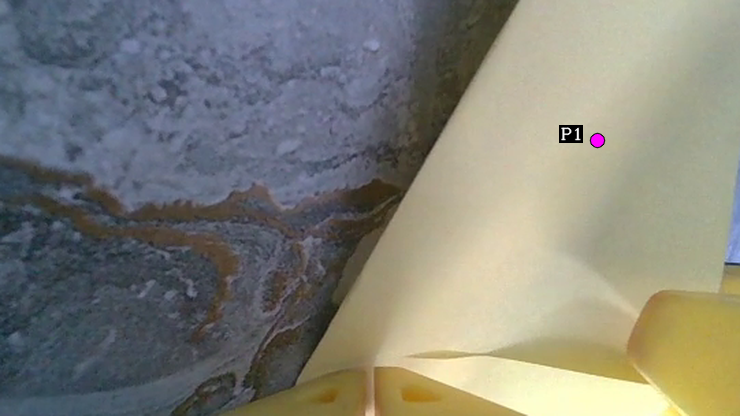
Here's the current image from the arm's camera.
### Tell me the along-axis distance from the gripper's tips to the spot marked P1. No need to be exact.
About 3 cm

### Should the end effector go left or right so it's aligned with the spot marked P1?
Right

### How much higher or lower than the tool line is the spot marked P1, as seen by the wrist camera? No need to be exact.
4 cm up

